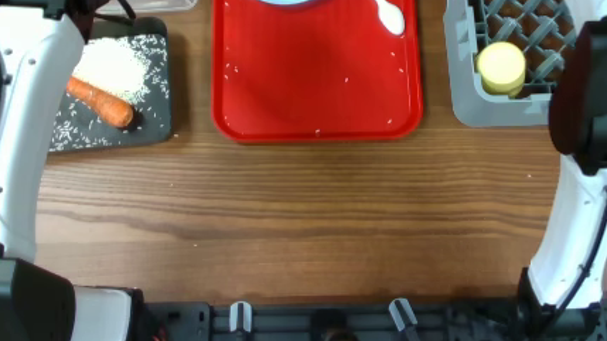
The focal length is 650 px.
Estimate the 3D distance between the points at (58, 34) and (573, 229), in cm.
48.9
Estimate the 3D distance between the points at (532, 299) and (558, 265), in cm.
7.2
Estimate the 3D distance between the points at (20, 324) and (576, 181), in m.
0.461
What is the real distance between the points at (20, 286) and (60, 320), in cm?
7.8
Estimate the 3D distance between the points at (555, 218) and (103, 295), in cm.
45.1
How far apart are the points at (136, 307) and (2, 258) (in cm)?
33.7
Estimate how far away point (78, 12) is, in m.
0.498
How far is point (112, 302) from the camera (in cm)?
64.4
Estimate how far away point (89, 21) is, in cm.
52.3
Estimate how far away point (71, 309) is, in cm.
47.8
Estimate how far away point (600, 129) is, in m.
0.540
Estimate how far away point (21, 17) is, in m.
0.466
